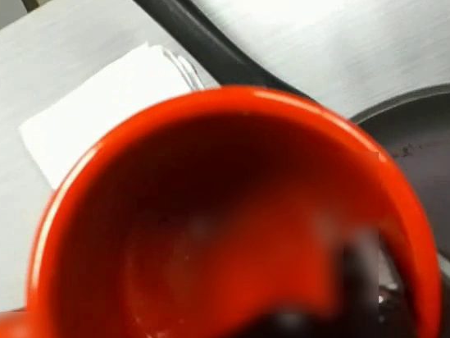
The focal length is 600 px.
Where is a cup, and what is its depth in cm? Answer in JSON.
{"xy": [161, 235], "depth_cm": 20.2}
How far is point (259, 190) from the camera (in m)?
0.20
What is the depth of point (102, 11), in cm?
46.1
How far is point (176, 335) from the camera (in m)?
0.20
